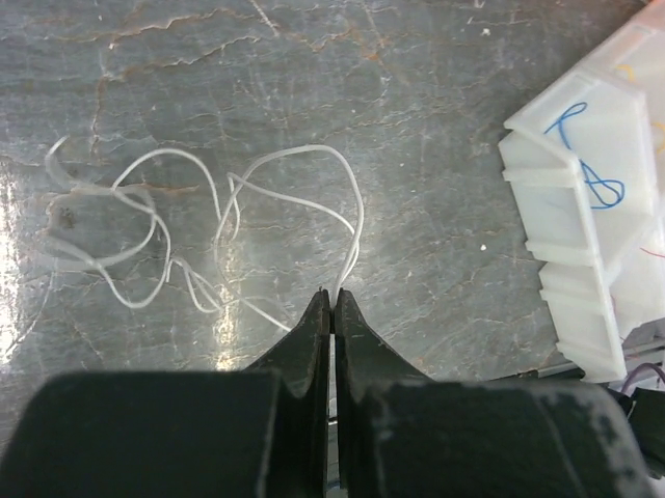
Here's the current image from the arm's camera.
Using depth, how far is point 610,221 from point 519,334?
Straight line: 161 millimetres.

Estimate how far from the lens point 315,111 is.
It's 295 millimetres away.

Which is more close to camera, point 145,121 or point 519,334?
Point 145,121 is closer to the camera.

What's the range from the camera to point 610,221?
Around 447 millimetres.

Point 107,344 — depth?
It's about 247 millimetres away.

